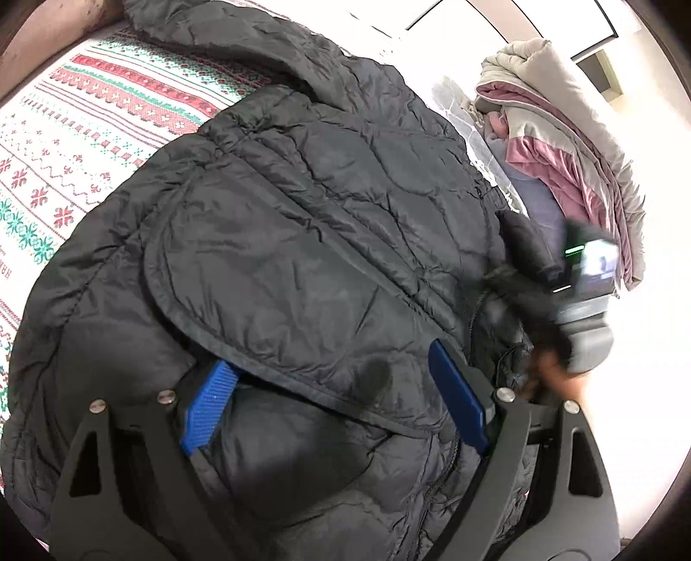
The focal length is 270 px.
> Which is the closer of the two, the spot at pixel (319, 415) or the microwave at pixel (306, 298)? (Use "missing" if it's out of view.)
missing
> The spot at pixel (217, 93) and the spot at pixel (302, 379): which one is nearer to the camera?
The spot at pixel (302, 379).
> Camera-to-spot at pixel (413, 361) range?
13.9 centimeters.
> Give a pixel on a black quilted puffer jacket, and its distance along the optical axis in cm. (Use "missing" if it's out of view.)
(302, 207), 15.2 centimeters
